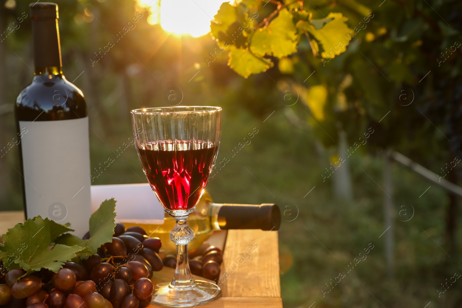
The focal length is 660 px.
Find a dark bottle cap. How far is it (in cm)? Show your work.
Pixel: (249, 217)
Edge pixels: (218, 216), (280, 217)
Size in pixels = √((280 − 218)² + (217 − 216)²) = 62 px
True size ≈ 6.5 cm
Depth = focal length × true size / size in pixels = 660 × 6.5 / 62 = 69.2 cm
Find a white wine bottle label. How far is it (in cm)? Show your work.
Pixel: (57, 171)
Edge pixels: (50, 121), (76, 235)
Size in pixels = √((76 − 50)² + (235 − 121)²) = 117 px
True size ≈ 12.3 cm
Depth = focal length × true size / size in pixels = 660 × 12.3 / 117 = 69.4 cm
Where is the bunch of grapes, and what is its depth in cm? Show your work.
Pixel: (201, 263)
Edge pixels: (162, 261), (221, 263)
Size in pixels = √((221 − 162)² + (263 − 261)²) = 59 px
True size ≈ 6.2 cm
Depth = focal length × true size / size in pixels = 660 × 6.2 / 59 = 69.4 cm
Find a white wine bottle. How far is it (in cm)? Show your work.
Pixel: (216, 221)
Edge pixels: (126, 227), (279, 213)
Size in pixels = √((279 − 126)² + (227 − 213)²) = 154 px
True size ≈ 16.7 cm
Depth = focal length × true size / size in pixels = 660 × 16.7 / 154 = 71.6 cm
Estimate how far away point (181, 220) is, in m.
0.65
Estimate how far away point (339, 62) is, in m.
0.90
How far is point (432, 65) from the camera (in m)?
0.88
